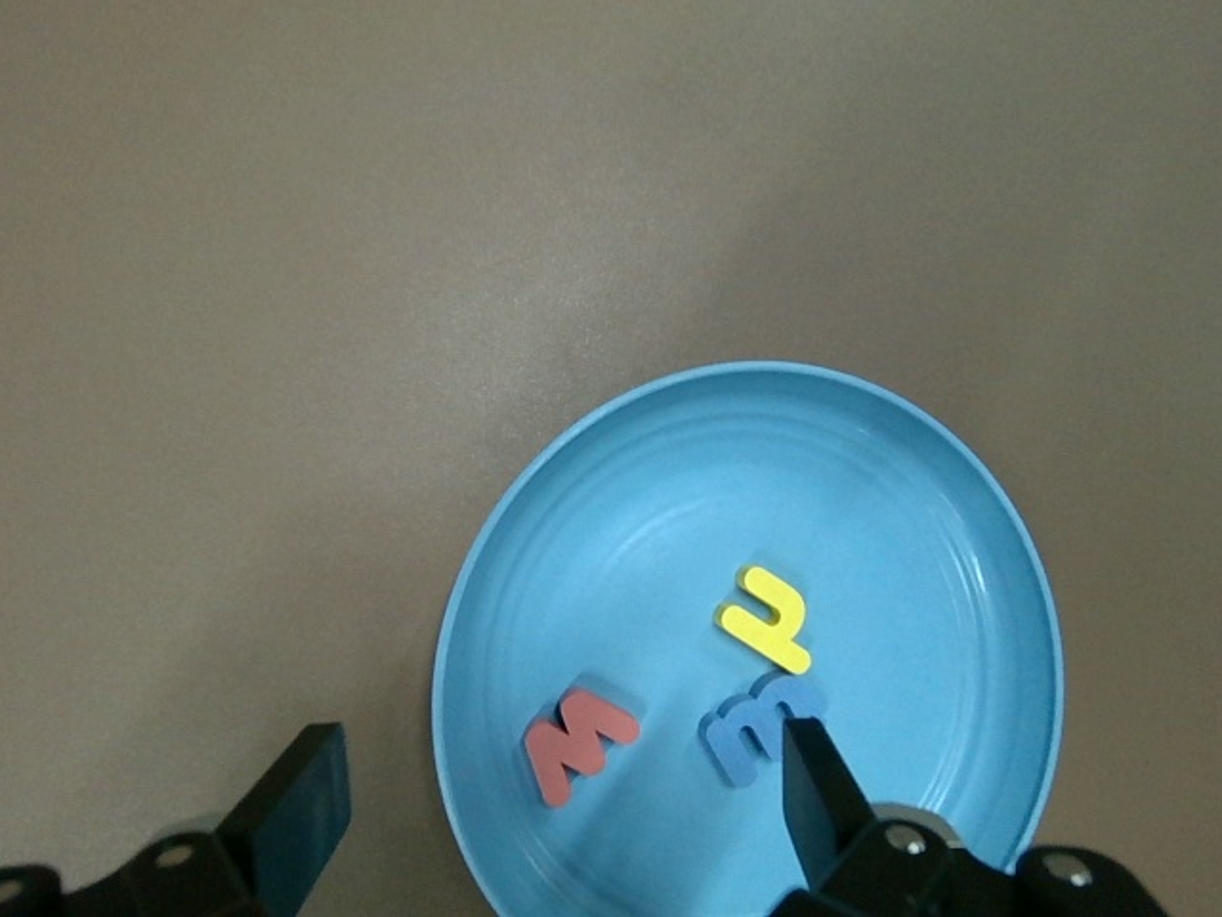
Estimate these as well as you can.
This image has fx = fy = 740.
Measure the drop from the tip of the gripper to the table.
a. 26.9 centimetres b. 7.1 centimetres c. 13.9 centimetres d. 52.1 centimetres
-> b. 7.1 centimetres
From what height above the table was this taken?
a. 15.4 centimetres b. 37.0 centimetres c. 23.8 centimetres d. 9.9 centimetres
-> c. 23.8 centimetres
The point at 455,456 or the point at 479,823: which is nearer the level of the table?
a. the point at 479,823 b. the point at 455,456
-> b. the point at 455,456
